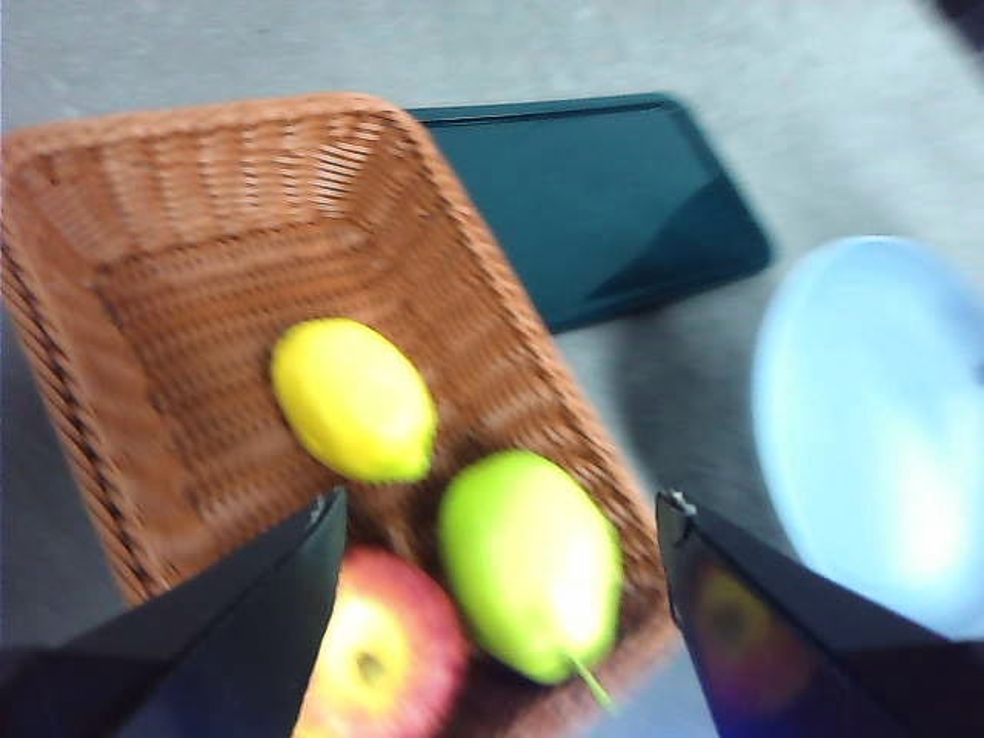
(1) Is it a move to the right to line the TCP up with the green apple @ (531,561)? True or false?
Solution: True.
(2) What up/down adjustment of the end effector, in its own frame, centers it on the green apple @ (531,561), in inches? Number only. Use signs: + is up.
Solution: -3.4
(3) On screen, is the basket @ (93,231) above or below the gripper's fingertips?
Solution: Above.
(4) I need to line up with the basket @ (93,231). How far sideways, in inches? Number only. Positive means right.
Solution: -7.1
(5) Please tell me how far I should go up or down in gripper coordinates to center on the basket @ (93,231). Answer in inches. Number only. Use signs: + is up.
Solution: 0.8
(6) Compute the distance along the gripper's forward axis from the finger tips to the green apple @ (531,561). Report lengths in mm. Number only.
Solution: 105
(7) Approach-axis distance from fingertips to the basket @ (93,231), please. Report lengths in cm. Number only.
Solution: 19.5
